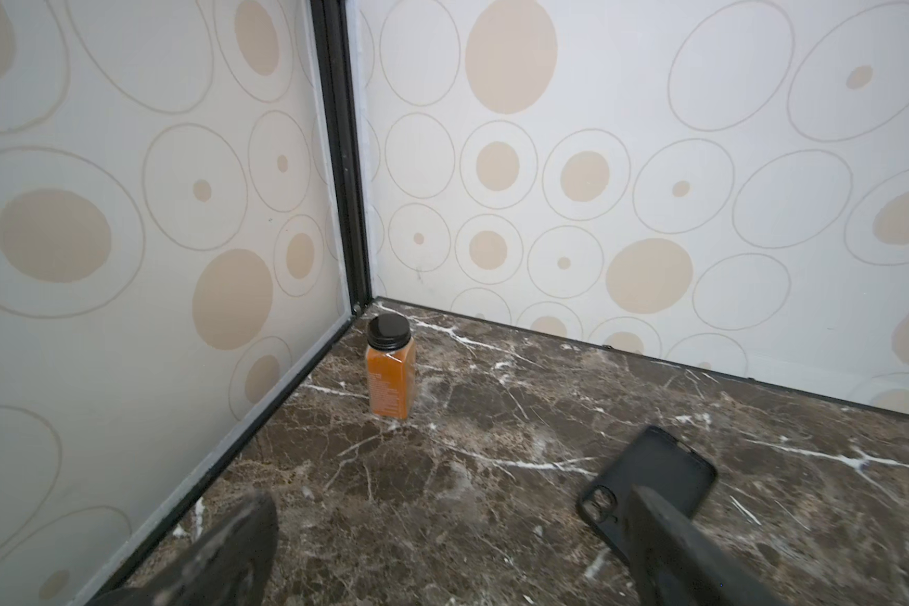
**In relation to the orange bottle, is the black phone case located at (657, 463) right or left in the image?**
right

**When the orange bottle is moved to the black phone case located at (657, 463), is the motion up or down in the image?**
down

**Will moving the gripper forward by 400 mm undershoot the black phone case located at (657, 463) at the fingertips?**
no

